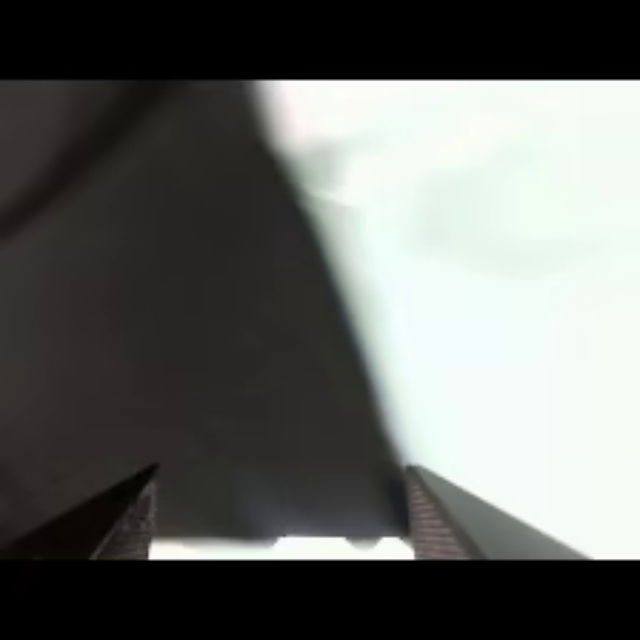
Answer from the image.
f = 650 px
[INFO] point-to-point distance point column 372, row 172–point column 30, row 544 (centimeters): 15.1
[INFO] d(point column 475, row 424, point column 610, row 252) (centimeters): 7.6
[INFO] camera-nearest of point column 475, row 424 and point column 30, row 544: point column 30, row 544
[INFO] depth reading for point column 592, row 398 (centimeters): 20.4
[INFO] closer to camera (point column 107, row 138 vs point column 610, row 252): point column 610, row 252
[INFO] farther target (point column 98, row 275, point column 372, row 172): point column 98, row 275
[INFO] 3D distance between point column 98, row 275 and point column 592, row 398 (centimeters): 20.2
